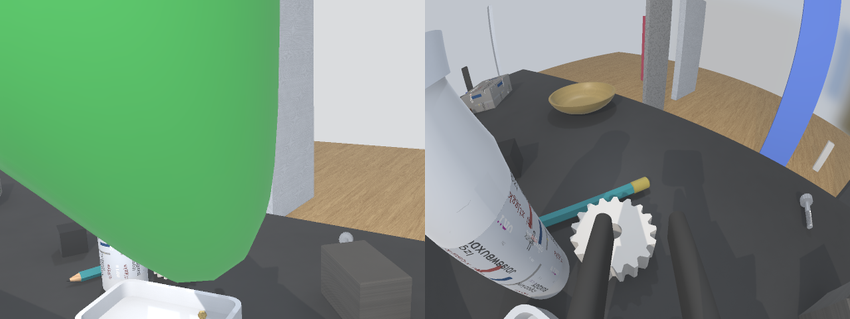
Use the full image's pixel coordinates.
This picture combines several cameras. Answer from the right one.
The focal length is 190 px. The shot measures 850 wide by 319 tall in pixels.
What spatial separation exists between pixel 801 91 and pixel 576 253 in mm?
1410

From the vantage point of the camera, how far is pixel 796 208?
0.134 meters

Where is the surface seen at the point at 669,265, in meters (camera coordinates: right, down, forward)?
(0.021, 0.068, 0.106)

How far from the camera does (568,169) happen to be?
0.557 feet

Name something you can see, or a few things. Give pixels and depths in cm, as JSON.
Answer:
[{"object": "bottle", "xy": [480, 194], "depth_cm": 3.7}, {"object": "gear", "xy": [626, 242], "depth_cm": 9.6}, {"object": "box", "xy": [487, 93], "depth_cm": 26.6}, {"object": "bolt", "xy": [807, 202], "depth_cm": 12.7}, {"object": "cube", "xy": [512, 156], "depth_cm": 14.6}, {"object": "pencil", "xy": [582, 205], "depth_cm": 13.0}]

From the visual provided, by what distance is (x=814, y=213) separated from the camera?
5.01 inches

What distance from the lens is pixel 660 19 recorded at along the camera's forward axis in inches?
41.14

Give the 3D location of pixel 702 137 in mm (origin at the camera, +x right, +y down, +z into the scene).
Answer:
(78, -27, 217)

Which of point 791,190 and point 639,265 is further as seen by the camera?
point 791,190

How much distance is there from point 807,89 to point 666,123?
4.124 ft

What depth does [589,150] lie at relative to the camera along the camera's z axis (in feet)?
0.628

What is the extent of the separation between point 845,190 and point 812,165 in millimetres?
602

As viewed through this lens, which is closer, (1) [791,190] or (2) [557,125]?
(1) [791,190]

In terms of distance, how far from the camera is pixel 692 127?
23.3 cm

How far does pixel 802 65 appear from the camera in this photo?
0.754m

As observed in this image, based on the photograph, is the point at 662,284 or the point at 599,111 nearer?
the point at 662,284

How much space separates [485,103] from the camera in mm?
275

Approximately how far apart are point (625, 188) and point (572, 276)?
76mm
